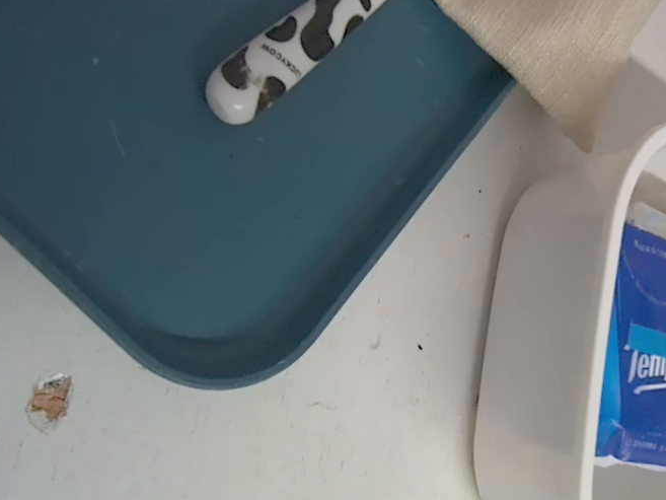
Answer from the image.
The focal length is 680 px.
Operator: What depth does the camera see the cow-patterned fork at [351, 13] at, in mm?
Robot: 212
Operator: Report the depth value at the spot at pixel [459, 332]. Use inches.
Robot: 10.3
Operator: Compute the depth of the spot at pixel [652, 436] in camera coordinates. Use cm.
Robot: 23.1
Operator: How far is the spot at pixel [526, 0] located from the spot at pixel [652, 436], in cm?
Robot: 15.6
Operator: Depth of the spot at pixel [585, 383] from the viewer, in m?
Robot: 0.211
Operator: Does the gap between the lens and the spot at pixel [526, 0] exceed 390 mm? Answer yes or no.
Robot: No.
